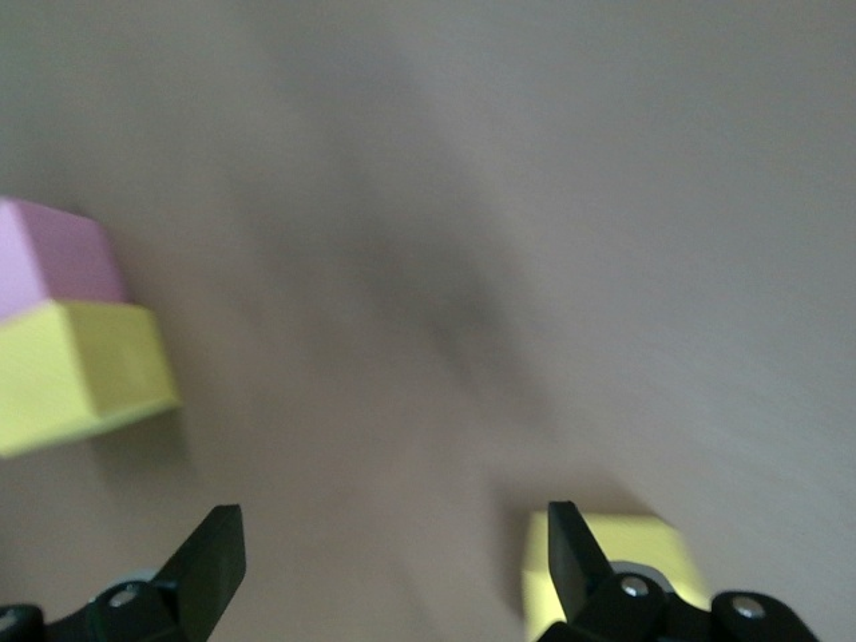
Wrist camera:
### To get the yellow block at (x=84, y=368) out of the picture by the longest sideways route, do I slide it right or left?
right

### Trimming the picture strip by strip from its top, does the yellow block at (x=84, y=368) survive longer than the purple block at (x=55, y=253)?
yes

